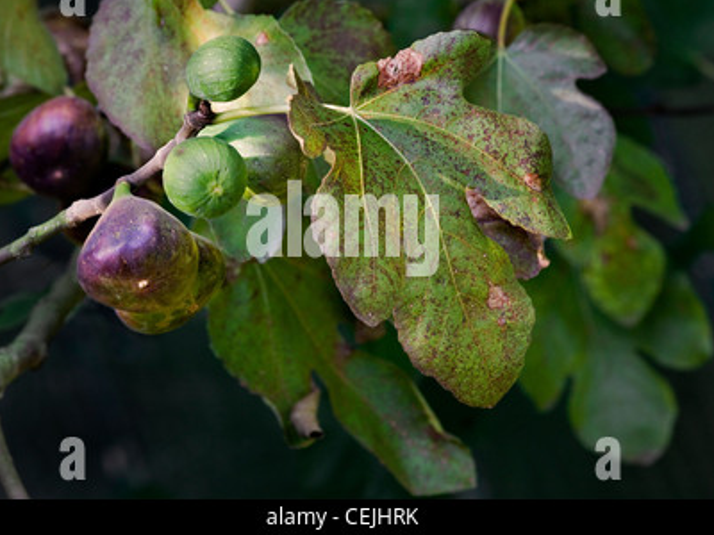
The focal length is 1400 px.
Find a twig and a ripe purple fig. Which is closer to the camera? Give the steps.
Twig: at (0, 453), depth: about 61.2 cm
Ripe purple fig: at (138, 257), depth: about 49.0 cm
Comparison: 49.0 < 61.2
Closer: ripe purple fig
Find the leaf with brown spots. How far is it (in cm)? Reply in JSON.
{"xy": [418, 168], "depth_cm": 54.9}
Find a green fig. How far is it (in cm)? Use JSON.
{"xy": [190, 304], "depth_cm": 53.5}
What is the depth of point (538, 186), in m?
0.545
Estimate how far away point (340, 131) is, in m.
0.541
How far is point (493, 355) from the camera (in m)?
0.531
